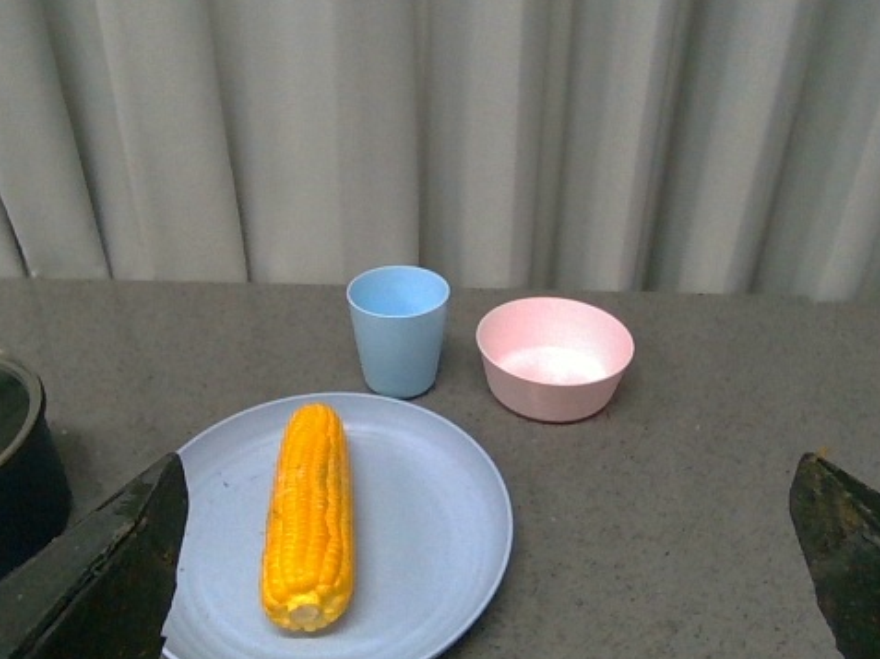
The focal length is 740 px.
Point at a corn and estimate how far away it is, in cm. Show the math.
Pixel: (307, 510)
Opposite edges: (268, 518), (353, 518)
Size in the image = 353 - 268 = 85 px
Real size: about 4.7 cm
Distance = focal length * real size / size in the image = 740 * 4.7 / 85 = 40.9 cm
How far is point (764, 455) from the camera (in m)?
0.515
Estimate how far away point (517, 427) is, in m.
0.546
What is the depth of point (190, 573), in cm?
42.2
